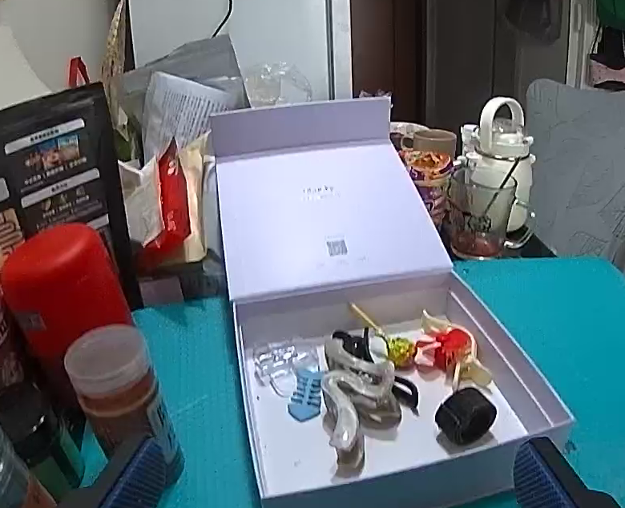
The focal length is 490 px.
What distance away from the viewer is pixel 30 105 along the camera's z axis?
40.4 centimetres

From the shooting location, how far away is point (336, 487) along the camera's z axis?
26.8cm

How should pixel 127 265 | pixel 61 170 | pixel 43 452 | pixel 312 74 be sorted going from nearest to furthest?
pixel 43 452, pixel 61 170, pixel 127 265, pixel 312 74

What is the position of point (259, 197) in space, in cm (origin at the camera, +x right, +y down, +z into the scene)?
(-5.9, -6.3, 54.2)

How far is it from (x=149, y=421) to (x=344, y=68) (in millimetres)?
994

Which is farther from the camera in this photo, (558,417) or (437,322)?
(437,322)

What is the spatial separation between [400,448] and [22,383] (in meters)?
0.31

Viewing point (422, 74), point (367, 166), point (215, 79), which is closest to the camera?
point (367, 166)

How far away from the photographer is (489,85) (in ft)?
9.78

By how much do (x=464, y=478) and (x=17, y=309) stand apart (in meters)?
0.36

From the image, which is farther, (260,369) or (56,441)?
(260,369)

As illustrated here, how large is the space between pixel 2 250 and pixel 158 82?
1.187ft

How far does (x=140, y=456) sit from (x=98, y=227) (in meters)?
0.41

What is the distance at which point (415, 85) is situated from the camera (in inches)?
153.39

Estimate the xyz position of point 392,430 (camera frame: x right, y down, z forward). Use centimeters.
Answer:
(6.3, 14.0, 37.1)

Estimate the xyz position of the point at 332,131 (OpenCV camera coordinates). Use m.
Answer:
(0.024, -0.154, 0.604)

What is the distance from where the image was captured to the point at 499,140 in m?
0.64

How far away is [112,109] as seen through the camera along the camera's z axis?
703 millimetres

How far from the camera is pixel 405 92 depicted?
393.5cm

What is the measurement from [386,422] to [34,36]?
79.1cm

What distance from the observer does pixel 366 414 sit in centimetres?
38.7

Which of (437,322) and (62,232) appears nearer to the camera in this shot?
(62,232)

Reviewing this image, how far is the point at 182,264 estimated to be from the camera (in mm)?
517
